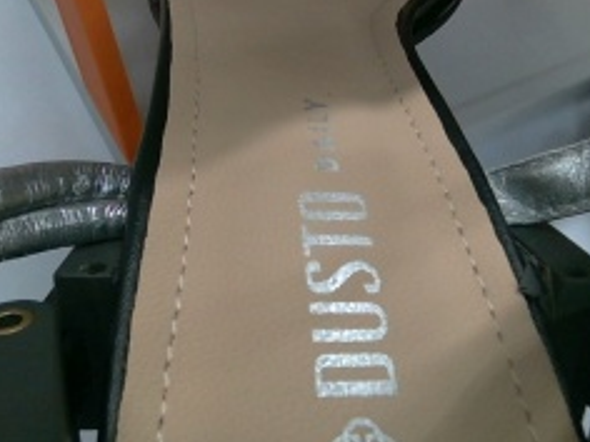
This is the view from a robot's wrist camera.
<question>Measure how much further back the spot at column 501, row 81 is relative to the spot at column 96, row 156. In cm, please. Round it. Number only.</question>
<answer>3</answer>
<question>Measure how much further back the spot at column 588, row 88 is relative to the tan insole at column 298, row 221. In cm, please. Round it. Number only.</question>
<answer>14</answer>
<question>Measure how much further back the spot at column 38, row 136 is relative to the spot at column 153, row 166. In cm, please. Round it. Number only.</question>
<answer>9</answer>
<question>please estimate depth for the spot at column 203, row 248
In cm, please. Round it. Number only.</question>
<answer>7</answer>
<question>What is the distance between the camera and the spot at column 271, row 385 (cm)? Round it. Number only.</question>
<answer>6</answer>
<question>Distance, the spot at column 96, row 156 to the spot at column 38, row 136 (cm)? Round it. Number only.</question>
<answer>2</answer>
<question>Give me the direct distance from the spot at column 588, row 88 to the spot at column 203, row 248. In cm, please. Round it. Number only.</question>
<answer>20</answer>
